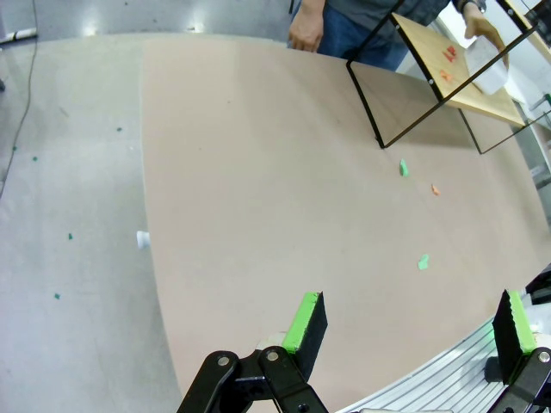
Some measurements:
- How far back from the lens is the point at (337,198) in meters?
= 0.512
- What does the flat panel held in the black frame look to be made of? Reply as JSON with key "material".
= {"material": "wood"}
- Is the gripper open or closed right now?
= The gripper is open, with its two fingers well apart.
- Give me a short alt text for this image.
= Robot gripper over a tan tabletop, person standing opposite
